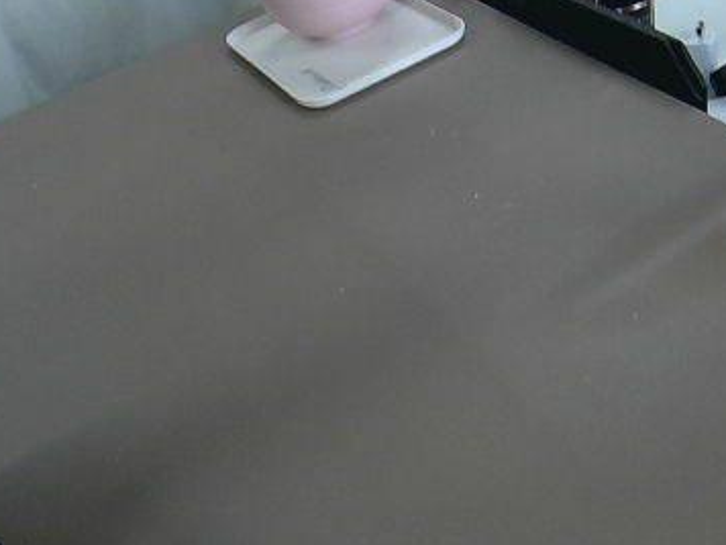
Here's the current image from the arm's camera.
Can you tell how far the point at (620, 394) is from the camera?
About 627 mm
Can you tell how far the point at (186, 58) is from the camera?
About 1326 mm
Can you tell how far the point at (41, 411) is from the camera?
About 786 mm
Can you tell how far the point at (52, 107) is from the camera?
About 1321 mm
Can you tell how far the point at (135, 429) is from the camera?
About 737 mm
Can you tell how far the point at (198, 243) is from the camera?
About 932 mm
